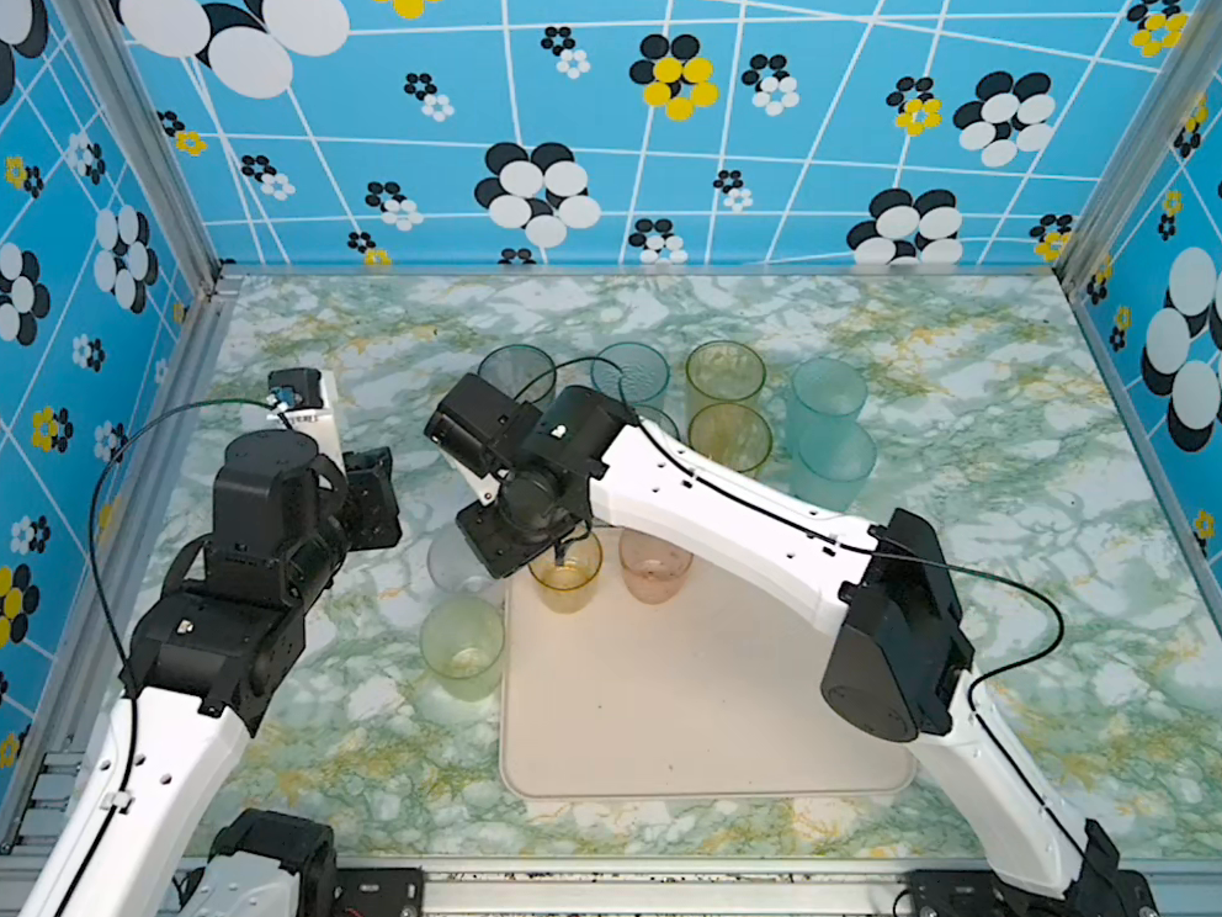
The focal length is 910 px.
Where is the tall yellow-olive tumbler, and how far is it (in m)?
(721, 364), 0.976 m
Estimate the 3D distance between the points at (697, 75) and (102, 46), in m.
0.652
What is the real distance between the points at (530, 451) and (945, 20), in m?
0.722
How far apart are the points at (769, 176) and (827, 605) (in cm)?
73.6
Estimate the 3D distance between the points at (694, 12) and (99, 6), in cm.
63.4
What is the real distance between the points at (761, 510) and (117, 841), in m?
0.388
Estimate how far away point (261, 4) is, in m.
0.981
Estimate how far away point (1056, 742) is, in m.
0.845
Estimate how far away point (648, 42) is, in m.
1.015
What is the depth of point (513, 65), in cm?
104.4
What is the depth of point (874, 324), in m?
1.172
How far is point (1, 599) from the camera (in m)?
0.861
